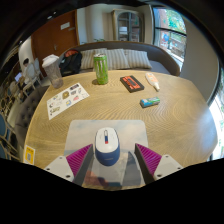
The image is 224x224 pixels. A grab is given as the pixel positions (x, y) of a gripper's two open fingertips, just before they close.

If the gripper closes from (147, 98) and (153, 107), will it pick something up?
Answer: Yes

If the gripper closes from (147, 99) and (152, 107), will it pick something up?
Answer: Yes

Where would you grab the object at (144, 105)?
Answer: [[148, 97], [156, 108]]

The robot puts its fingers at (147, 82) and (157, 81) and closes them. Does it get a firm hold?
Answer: Yes

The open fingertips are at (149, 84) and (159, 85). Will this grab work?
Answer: Yes

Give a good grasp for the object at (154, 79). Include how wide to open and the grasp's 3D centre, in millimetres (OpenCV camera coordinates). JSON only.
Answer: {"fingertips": [[146, 81], [158, 82]], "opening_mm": 78, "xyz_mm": [224, -163, 425]}

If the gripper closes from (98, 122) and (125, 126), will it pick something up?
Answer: No

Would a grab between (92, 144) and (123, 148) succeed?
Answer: Yes

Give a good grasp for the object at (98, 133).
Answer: [[93, 146], [122, 147]]

